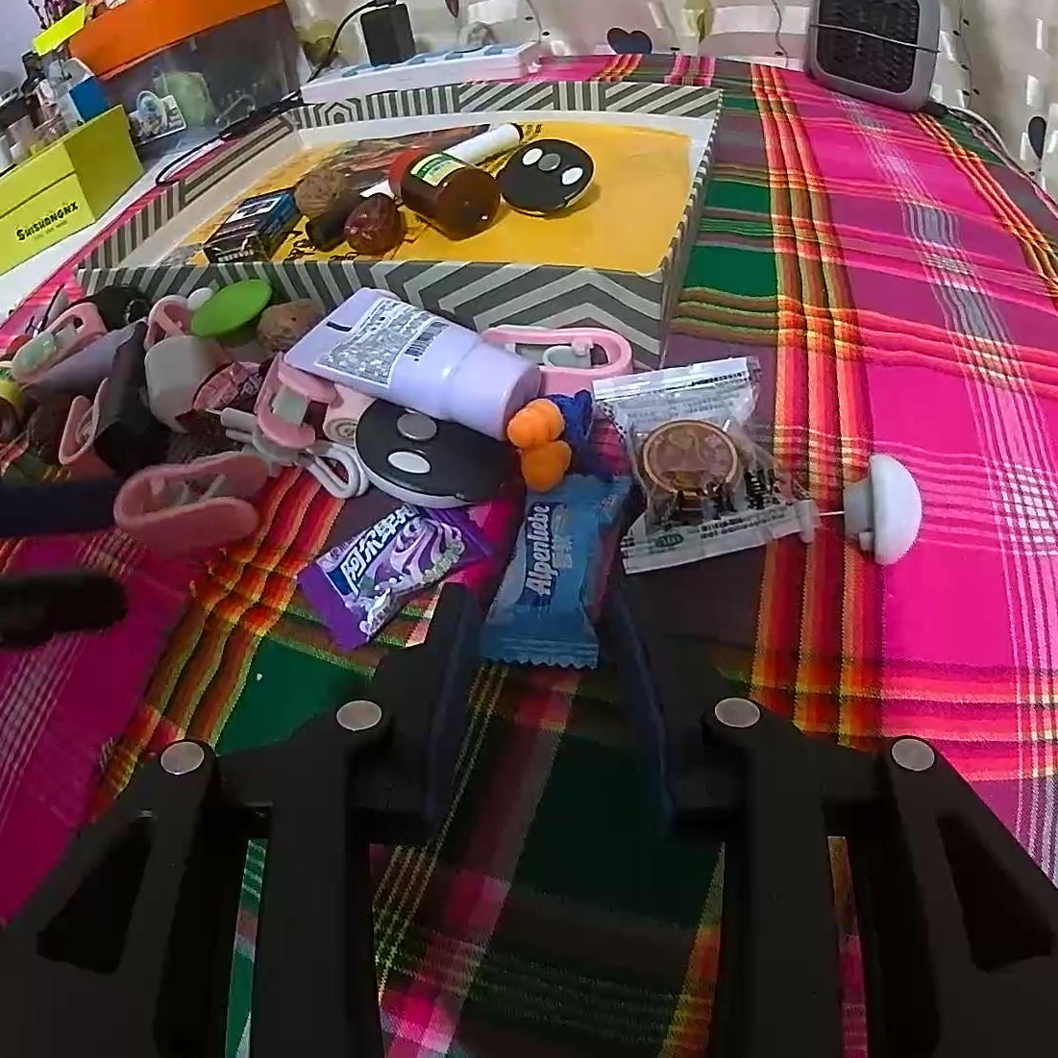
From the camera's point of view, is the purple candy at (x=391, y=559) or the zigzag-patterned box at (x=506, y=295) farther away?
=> The zigzag-patterned box, by depth.
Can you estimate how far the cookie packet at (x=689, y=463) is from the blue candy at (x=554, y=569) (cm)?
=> Close to 4.1cm.
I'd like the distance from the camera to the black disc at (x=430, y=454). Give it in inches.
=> Roughly 5.6in.
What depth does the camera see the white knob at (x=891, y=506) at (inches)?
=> 4.5in from the camera.
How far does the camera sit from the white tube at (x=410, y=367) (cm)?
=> 14.6cm, roughly.
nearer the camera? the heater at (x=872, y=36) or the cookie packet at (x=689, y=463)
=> I'd say the cookie packet.
